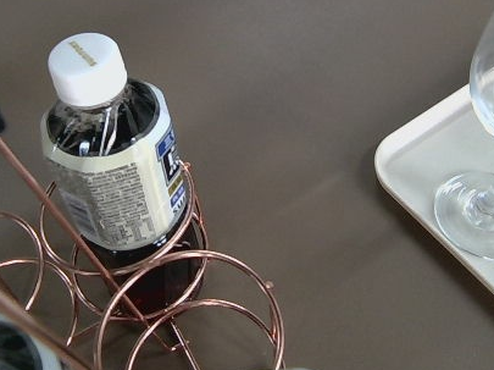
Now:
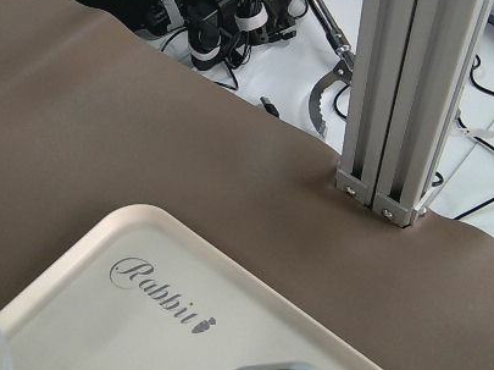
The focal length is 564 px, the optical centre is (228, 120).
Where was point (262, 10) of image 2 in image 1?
out of view
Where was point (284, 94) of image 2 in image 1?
out of view
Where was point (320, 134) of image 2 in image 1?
out of view
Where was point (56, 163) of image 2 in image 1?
[460, 0]
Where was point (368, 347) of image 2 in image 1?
out of view
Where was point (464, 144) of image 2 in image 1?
out of view
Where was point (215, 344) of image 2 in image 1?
out of view
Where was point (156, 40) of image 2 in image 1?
out of view
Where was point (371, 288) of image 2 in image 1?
out of view
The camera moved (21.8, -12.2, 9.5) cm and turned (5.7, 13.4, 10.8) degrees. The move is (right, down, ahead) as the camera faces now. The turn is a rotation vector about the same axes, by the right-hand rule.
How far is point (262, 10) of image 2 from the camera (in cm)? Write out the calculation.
Match in image 1: out of view, so can't triangulate
Depth by eye ≈ 65.4 cm
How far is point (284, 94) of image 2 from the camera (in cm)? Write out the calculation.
Match in image 1: out of view, so can't triangulate
Depth by eye ≈ 67.5 cm
